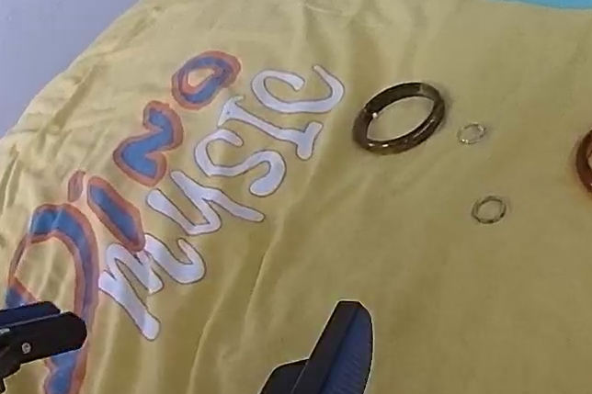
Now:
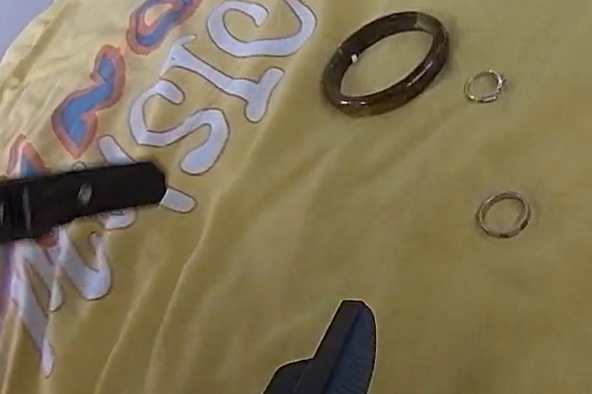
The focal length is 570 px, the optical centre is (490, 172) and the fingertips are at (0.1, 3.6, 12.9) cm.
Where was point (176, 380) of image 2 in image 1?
[271, 329]
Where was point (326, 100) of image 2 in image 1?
[358, 143]
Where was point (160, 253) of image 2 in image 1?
[242, 249]
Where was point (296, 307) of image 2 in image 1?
[358, 271]
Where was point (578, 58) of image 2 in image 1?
[532, 112]
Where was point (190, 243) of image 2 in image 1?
[266, 242]
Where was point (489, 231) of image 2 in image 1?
[481, 219]
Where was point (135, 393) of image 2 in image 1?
[234, 343]
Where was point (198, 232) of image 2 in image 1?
[271, 234]
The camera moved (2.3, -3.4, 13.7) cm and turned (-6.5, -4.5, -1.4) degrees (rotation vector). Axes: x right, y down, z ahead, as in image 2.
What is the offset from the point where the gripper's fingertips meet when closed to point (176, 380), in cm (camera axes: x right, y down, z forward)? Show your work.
Same point in image 1: (271, 329)
Lens distortion: too large to triangulate
Estimated depth: about 20.9 cm
Right of the camera: about -13.7 cm
Down from the camera: about 9.1 cm
Offset = (right, down, depth) - fingertips = (-13.7, 9.1, 20.9) - (0.1, 3.6, 12.9) = (-13.8, 5.5, 8.0) cm
Between the fingers? no
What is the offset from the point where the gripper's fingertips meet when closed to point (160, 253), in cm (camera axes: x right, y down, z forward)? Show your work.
Same point in image 1: (242, 249)
Lens distortion: too large to triangulate
Estimated depth: about 25.4 cm
Right of the camera: about -16.9 cm
Down from the camera: about 4.1 cm
Offset = (right, down, depth) - fingertips = (-16.9, 4.1, 25.4) - (0.1, 3.6, 12.9) = (-17.0, 0.5, 12.5) cm
Between the fingers? no
